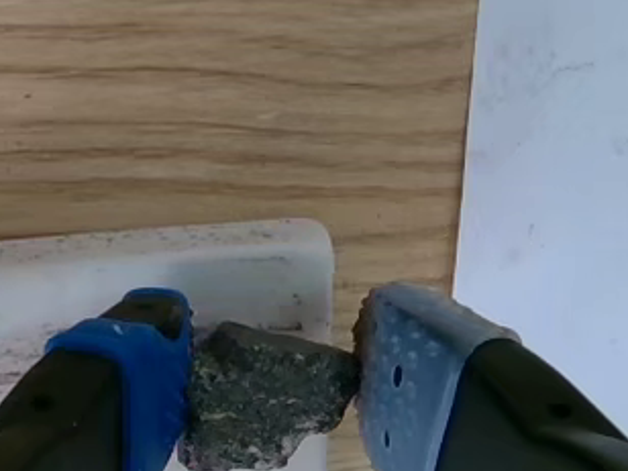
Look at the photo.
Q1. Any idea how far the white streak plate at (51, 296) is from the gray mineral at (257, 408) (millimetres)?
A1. 38 mm

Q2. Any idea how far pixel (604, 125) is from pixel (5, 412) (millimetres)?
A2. 103 mm

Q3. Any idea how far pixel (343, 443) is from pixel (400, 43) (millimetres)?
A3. 70 mm

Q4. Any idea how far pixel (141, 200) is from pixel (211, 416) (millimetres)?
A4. 36 mm

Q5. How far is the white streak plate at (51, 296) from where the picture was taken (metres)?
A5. 0.109 m

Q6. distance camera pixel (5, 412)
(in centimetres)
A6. 9.4 cm

